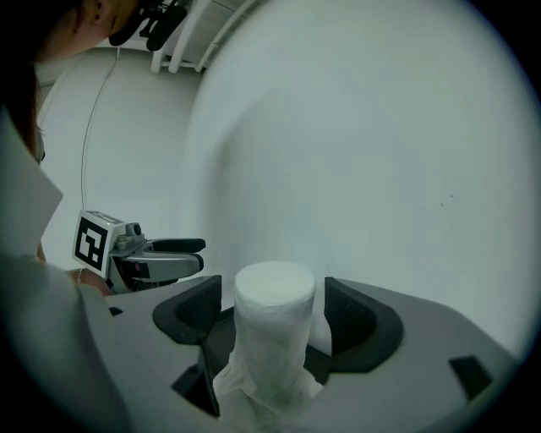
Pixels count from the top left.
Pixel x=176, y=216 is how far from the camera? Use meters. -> 0.834 meters
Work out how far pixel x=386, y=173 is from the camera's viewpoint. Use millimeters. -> 76 millimeters
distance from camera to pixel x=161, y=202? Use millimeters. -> 755 millimeters
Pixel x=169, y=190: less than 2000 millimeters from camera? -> yes
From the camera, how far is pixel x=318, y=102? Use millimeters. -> 110 millimeters
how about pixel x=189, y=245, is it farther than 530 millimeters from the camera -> no
